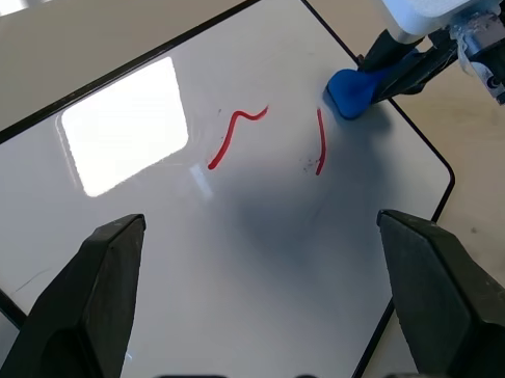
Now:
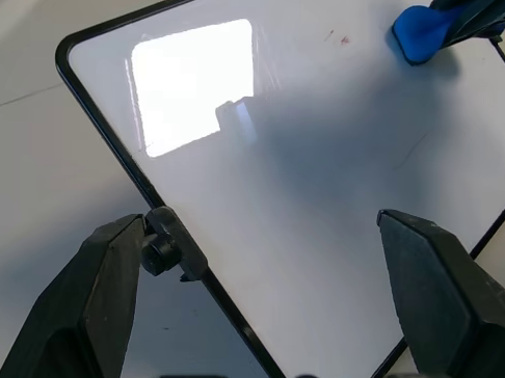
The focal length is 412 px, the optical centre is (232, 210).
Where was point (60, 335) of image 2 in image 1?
on the gripper
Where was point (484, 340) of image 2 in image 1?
on the gripper
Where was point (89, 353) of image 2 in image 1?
on the gripper
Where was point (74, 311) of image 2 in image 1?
on the gripper
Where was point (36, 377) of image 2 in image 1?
on the gripper
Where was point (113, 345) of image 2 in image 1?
on the gripper
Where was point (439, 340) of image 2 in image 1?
on the gripper
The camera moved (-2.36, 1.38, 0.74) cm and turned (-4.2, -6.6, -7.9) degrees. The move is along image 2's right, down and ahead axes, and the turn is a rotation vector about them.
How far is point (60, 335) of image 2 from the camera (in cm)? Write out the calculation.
In image 1: it moves with the camera, so can't triangulate
Estimated depth ≈ 7.3 cm
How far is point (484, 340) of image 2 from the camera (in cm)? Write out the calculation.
In image 1: it moves with the camera, so can't triangulate
Estimated depth ≈ 7.4 cm
